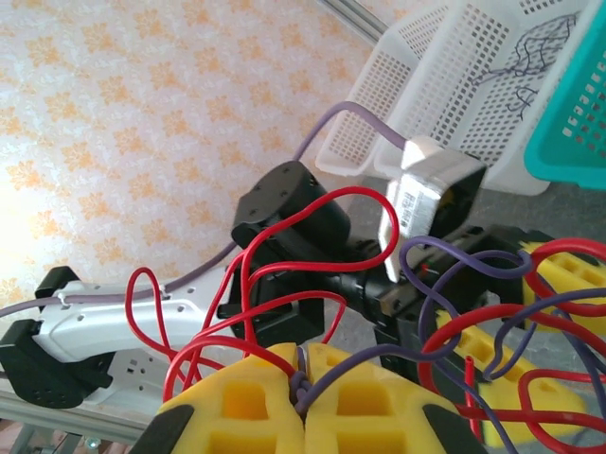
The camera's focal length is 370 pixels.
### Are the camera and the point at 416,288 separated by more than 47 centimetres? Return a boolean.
False

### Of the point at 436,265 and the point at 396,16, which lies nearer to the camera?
point at 436,265

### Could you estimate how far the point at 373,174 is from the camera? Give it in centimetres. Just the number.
63.0

